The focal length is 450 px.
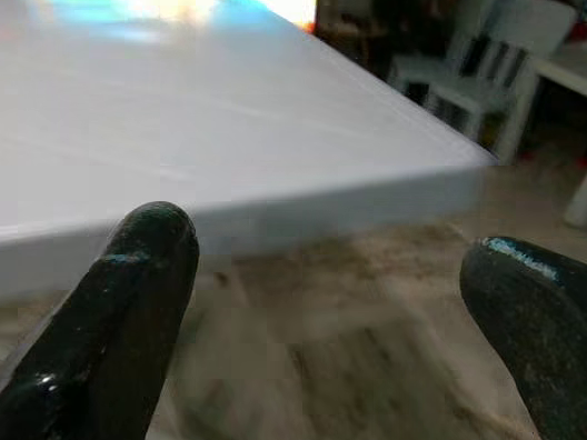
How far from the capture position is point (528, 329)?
7.8 centimetres

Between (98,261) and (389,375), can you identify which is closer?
(98,261)

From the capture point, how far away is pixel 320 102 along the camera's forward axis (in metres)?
0.389

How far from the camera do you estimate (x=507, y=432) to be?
0.908 m

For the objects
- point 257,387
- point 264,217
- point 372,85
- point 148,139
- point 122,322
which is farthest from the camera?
point 257,387

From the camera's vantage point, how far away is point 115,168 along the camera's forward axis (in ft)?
0.940

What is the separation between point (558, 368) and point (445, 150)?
0.268m

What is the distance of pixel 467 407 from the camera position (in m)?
0.946

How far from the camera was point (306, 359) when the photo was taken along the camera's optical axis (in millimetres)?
1010

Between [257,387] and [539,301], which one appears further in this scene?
[257,387]

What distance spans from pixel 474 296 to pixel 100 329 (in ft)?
0.244

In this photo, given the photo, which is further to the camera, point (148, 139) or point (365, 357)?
point (365, 357)

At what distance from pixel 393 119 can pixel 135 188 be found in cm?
20.8

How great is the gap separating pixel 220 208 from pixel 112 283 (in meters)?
0.192

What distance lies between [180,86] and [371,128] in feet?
0.591

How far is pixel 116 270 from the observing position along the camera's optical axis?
0.230ft

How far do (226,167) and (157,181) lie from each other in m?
0.043

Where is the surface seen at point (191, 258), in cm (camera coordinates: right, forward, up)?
(-2.2, 9.9, -0.8)

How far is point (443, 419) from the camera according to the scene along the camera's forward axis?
36.16 inches

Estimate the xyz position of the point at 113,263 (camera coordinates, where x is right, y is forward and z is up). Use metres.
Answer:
(-0.028, 0.072, -0.007)

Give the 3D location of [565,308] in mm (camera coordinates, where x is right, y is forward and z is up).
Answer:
(42, 68, -14)

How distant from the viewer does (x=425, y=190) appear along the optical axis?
299mm

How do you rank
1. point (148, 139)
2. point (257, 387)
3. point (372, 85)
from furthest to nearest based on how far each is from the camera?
point (257, 387), point (372, 85), point (148, 139)
